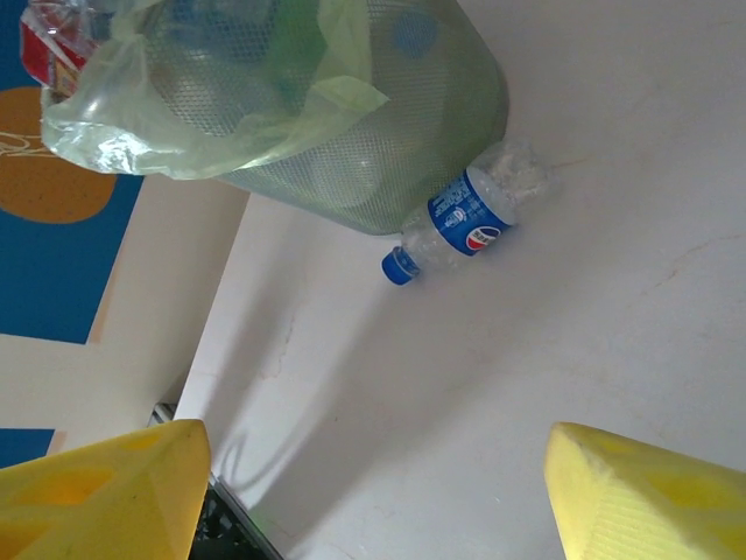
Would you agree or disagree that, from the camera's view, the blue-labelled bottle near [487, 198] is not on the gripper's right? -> Disagree
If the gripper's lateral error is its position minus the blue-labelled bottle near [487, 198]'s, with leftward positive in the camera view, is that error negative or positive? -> Positive
